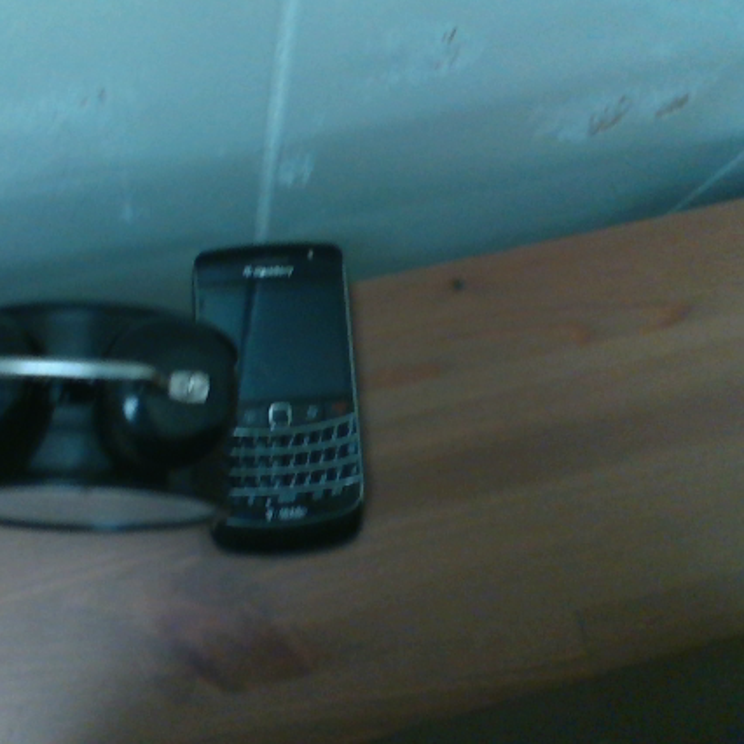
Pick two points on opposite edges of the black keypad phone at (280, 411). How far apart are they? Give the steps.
True span ≈ 10.9 cm
Edge pixels: (266, 247), (292, 534)
Apparent span = √((292 − 266)² + (534 − 247)²) = 288 px
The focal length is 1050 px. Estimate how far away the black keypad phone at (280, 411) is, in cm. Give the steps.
Distance from the camera = focal length × true span ÷ apparent span = 1050 × 10.9 ÷ 288 = 39.7 cm
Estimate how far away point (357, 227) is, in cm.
45.8
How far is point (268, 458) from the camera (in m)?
0.39
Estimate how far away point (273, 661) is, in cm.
39.0
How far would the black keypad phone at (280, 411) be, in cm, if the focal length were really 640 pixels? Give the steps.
Distance from the camera = focal length × true span ÷ apparent span = 640 × 10.9 ÷ 288 = 24.2 cm
